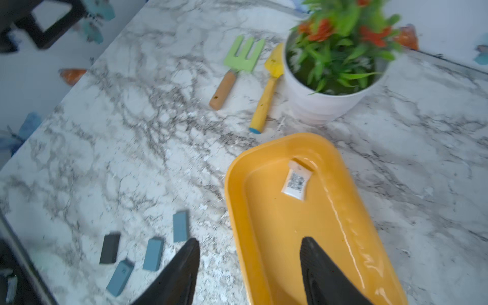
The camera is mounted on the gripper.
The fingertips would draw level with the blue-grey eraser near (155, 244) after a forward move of 13 centimeters.
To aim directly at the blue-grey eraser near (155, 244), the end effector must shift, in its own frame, down.
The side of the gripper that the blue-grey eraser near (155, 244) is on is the left.
